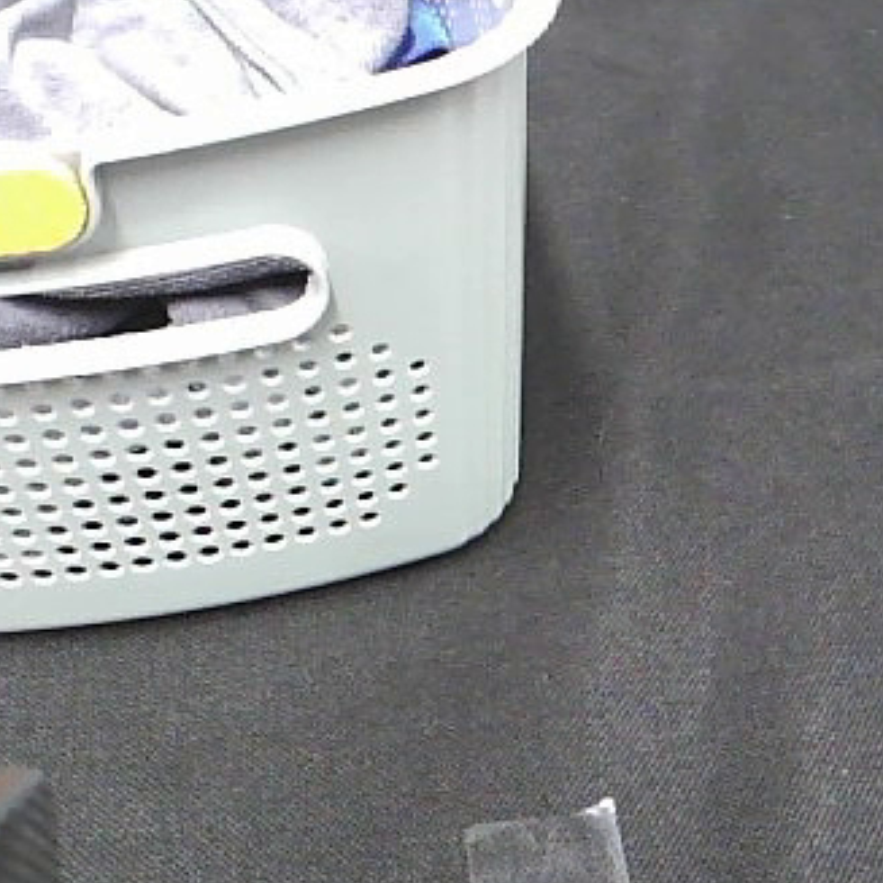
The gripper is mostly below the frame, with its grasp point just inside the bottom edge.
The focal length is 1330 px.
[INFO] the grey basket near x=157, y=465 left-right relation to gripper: left
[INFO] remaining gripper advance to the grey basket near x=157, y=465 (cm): 26.4
